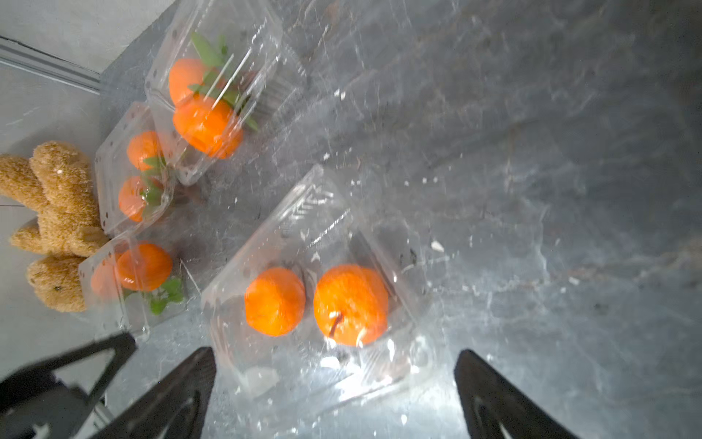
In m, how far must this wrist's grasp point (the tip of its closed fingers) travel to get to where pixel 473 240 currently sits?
0.124

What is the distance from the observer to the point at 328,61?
0.227 m

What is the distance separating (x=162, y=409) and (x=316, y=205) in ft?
0.603

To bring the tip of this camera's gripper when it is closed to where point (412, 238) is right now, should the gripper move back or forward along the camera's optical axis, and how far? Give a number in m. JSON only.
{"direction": "forward", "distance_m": 0.094}

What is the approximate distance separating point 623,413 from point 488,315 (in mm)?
73

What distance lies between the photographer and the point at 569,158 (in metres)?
0.143

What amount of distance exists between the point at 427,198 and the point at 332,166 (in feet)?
0.294

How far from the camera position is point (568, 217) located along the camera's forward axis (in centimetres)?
14.3

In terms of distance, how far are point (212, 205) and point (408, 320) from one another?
270 mm

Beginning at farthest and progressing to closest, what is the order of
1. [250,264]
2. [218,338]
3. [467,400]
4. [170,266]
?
[170,266], [218,338], [250,264], [467,400]

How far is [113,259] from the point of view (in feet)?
0.989

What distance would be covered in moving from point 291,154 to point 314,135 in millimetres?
32

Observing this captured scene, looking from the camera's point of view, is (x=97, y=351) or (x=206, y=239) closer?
(x=97, y=351)

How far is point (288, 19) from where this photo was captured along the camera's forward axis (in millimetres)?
252

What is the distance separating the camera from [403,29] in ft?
0.628

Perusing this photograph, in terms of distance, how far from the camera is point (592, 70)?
0.452ft

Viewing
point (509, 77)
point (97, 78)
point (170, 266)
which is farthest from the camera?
point (97, 78)

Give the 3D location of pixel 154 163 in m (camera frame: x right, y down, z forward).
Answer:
(-0.206, -0.059, 0.276)

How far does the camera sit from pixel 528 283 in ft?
0.502

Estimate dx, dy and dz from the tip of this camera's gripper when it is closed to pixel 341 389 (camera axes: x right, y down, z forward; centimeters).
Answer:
(0.3, 9.2, 12.8)

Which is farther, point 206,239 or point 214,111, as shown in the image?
point 206,239

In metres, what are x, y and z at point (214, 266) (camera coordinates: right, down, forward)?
(-0.162, 0.057, 0.321)

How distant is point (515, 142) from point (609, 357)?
0.123 meters

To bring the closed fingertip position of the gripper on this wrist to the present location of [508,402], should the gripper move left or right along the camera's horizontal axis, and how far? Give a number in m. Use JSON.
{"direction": "right", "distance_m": 0.049}

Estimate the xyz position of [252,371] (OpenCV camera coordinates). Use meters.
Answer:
(-0.100, 0.164, 0.285)

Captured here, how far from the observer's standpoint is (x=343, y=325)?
0.589 ft
